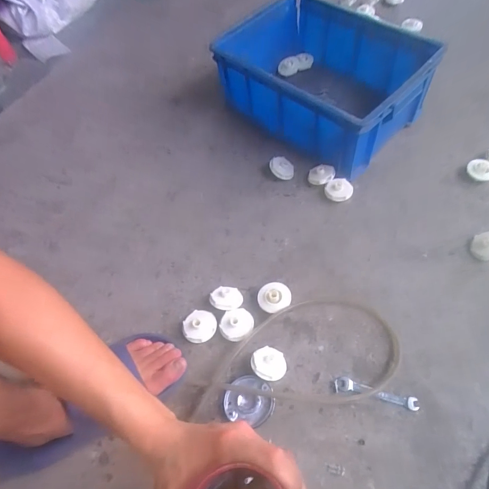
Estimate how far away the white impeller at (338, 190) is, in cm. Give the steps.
Opposite edges: (323, 190), (353, 190)
Actual size ≈ 5.9 cm
Apparent size = 353 - 323 = 30 px
Focal length ≈ 340 px
Distance from the camera = focal length × actual size / apparent size = 340 × 5.9 / 30 = 66.9 cm
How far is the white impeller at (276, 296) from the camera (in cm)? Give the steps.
Opposite edges: (256, 298), (291, 298)
Actual size ≈ 5.9 cm
Apparent size = 291 - 256 = 35 px
Distance from the camera = focal length × actual size / apparent size = 340 × 5.9 / 35 = 57.3 cm
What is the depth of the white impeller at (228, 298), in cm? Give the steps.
Opposite edges: (209, 298), (243, 298)
Actual size ≈ 5.9 cm
Apparent size = 243 - 209 = 34 px
Distance from the camera = focal length × actual size / apparent size = 340 × 5.9 / 34 = 59.0 cm
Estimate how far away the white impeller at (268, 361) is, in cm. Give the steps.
Opposite edges: (250, 363), (286, 364)
Actual size ≈ 5.6 cm
Apparent size = √((286 - 250)² + (364 - 363)²) = 36 px
Distance from the camera = focal length × actual size / apparent size = 340 × 5.6 / 36 = 52.9 cm
